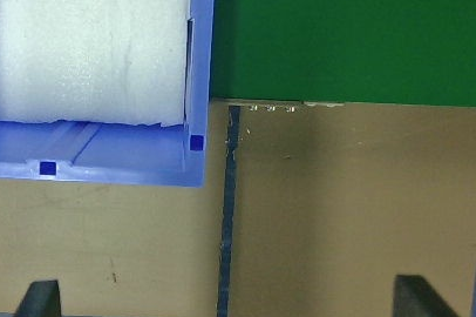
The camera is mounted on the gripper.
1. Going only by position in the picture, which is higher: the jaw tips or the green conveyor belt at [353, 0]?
In the picture, the green conveyor belt at [353, 0] appears higher than the jaw tips.
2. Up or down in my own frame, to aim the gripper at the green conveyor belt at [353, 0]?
Move up.
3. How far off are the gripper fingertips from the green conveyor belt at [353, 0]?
Looks like 0.298 m.
